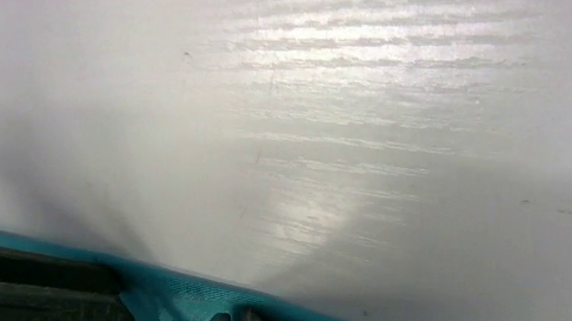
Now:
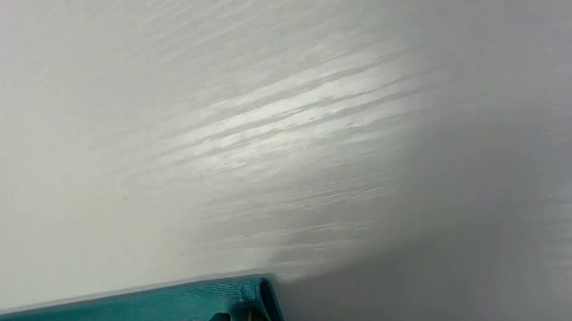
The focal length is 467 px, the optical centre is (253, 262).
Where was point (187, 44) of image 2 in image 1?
out of view
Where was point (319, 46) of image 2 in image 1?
out of view
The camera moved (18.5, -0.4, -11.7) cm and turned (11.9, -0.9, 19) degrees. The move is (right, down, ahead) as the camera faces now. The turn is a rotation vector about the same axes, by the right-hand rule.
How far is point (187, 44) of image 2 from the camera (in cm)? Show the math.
In image 1: out of view, so can't triangulate
Depth by eye ≈ 12.4 cm
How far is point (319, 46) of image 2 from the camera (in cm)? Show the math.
In image 1: out of view, so can't triangulate
Depth by eye ≈ 10.9 cm
